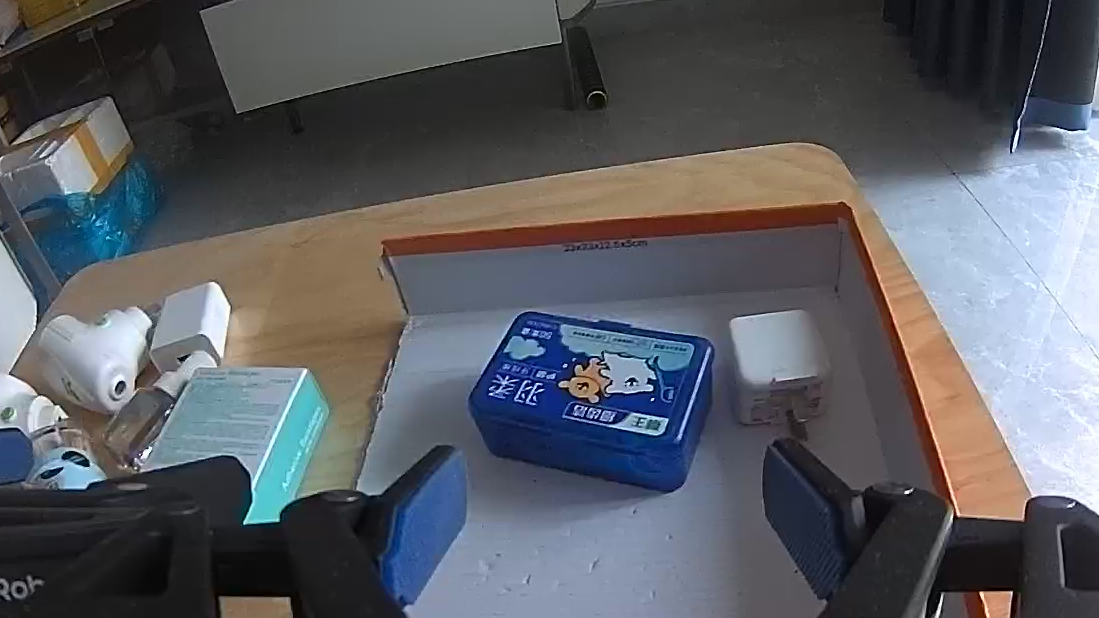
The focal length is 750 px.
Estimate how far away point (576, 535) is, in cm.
26.5
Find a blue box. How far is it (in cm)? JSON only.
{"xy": [611, 401], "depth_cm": 27.2}
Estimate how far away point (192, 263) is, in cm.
45.1
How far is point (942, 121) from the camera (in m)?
1.186
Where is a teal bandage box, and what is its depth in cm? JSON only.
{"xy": [256, 415], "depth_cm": 28.9}
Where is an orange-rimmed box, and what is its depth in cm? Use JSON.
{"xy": [561, 568], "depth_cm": 25.4}
